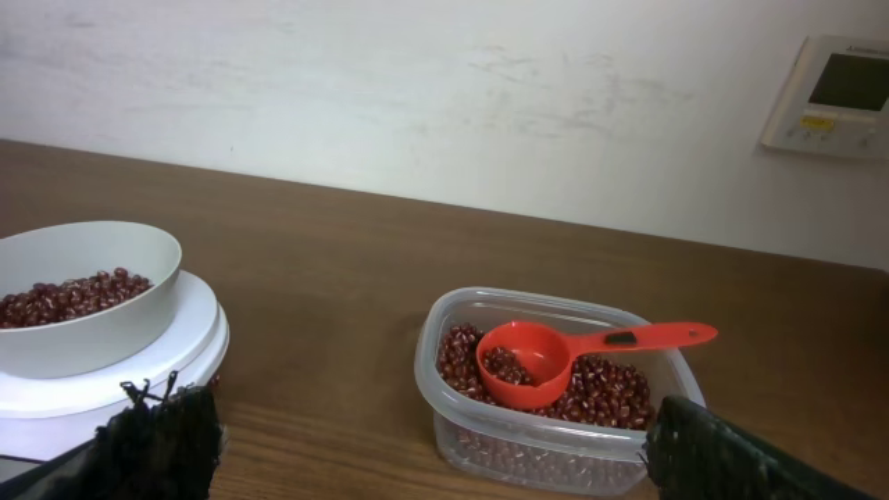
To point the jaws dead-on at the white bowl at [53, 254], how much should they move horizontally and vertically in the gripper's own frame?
left 267mm and down 59mm
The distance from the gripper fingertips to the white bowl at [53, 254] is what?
340mm
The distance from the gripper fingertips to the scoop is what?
217mm
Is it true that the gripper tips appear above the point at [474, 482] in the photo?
yes
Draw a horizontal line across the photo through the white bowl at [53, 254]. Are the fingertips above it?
no
